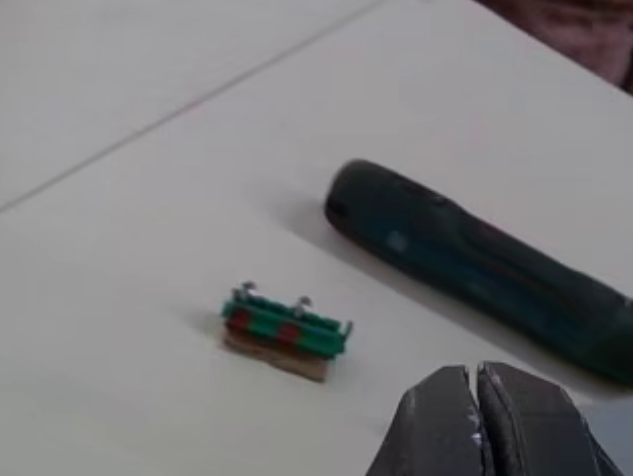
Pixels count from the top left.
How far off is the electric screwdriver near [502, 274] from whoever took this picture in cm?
34.6 cm
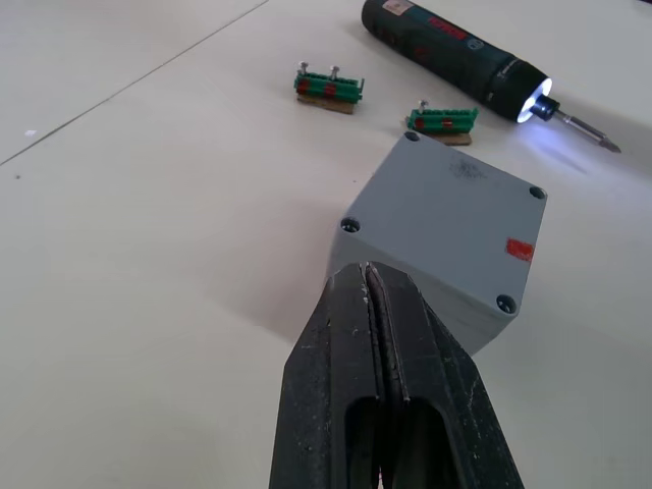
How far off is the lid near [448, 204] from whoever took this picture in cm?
16.1 cm
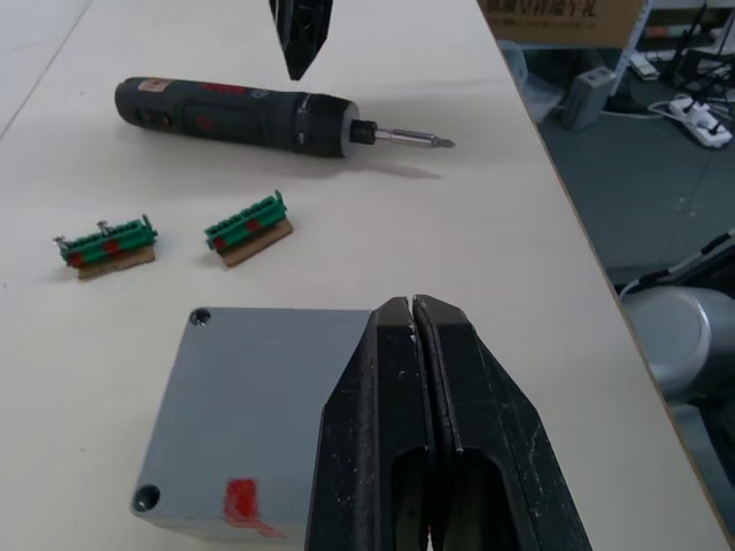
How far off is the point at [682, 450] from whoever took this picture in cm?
18.7 cm
